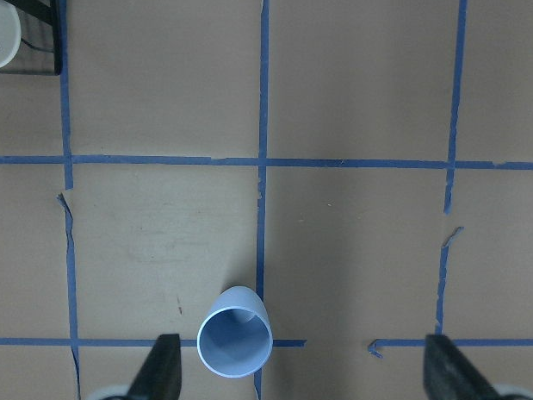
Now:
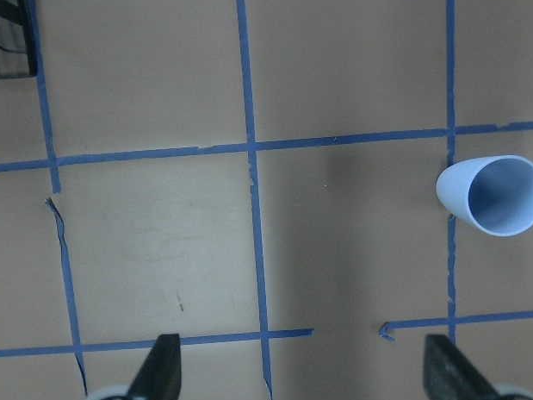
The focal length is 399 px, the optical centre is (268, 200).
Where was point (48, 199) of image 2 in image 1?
[60, 194]
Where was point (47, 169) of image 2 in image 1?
[62, 165]
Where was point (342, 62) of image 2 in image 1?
[355, 90]
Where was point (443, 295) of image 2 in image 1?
[430, 317]
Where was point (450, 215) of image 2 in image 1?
[444, 243]
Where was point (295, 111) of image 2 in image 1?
[307, 132]
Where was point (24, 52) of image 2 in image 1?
[51, 51]
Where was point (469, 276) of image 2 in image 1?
[457, 301]
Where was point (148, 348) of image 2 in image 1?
[147, 347]
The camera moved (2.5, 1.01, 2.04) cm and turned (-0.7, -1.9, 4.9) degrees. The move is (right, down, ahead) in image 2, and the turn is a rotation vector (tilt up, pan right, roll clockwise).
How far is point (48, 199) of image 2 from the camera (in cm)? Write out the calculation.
Same point in image 1: (60, 194)
Lens distortion: small
Without the rotation = (60, 194) rotated by (0.7, 1.9, -4.9) degrees = (77, 206)
Shift in x = 77 − 48 = 29 px
Pixels from centre = 77 − 268 = -191 px
Depth = (focal length × move right − pixels from centre × move ahead) ÷ shift = (399 × 2.5 − (-191) × 2.04) ÷ 29 = (997.5 − (-389.64)) ÷ 29 = 1387.14 ÷ 29 = 47.8 cm
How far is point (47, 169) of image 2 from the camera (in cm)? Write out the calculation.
Same point in image 1: (62, 165)
Lens distortion: small
Without the rotation = (62, 165) rotated by (0.7, 1.9, -4.9) degrees = (76, 178)
Shift in x = 76 − 47 = 29 px
Pixels from centre = 76 − 268 = -192 px
Depth = (focal length × move right − pixels from centre × move ahead) ÷ shift = (399 × 2.5 − (-192) × 2.04) ÷ 29 = (997.5 − (-391.68)) ÷ 29 = 1389.18 ÷ 29 = 47.9 cm
